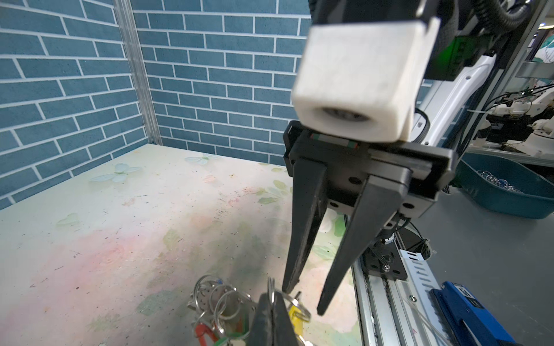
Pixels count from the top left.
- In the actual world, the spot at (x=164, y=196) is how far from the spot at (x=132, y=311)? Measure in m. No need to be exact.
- 0.26 meters.
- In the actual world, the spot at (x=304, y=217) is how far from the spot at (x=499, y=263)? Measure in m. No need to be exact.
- 0.51 meters.
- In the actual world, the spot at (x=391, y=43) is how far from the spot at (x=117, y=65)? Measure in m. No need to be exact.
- 0.83 meters.
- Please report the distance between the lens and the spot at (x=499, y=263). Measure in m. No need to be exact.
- 0.37 meters.
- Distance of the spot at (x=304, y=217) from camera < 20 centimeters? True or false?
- True.
